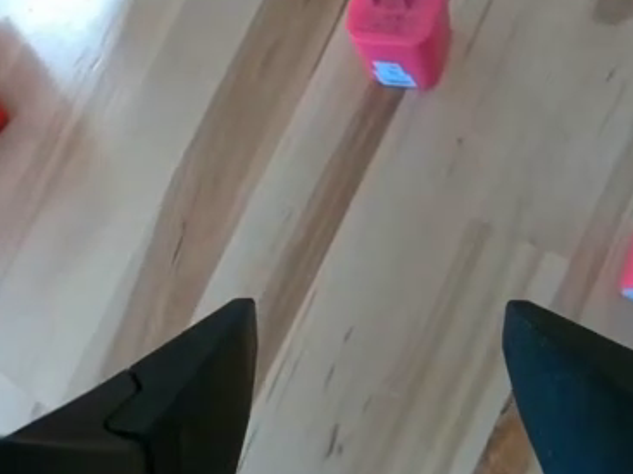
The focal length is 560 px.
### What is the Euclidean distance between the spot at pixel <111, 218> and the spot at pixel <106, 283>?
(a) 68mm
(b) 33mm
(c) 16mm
b

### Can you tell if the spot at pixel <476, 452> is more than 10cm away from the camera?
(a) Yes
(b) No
a

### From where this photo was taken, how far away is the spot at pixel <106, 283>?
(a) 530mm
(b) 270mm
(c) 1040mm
b

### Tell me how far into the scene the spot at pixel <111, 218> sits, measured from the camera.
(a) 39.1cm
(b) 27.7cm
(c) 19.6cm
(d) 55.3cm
b

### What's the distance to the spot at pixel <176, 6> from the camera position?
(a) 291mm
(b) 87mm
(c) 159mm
a

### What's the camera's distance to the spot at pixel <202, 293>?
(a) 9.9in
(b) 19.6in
a

